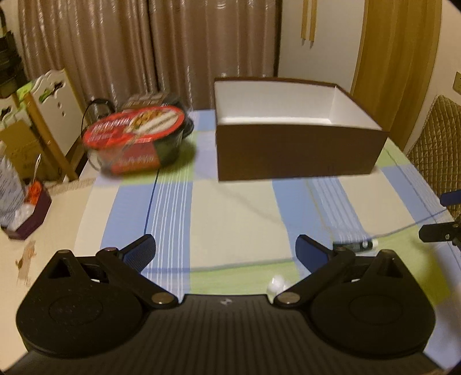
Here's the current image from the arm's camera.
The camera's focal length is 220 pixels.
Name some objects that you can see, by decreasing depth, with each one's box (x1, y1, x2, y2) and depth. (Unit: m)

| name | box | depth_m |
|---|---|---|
| brown curtain | [149, 0, 281, 109] | 1.154 |
| white wooden chair | [24, 70, 84, 181] | 0.720 |
| white cabinet | [279, 0, 365, 91] | 0.681 |
| red plastic food container | [83, 106, 185, 174] | 0.336 |
| brown cardboard box | [214, 78, 388, 181] | 0.314 |
| black marker | [333, 239, 378, 252] | 0.273 |
| small white ball | [267, 275, 286, 295] | 0.234 |

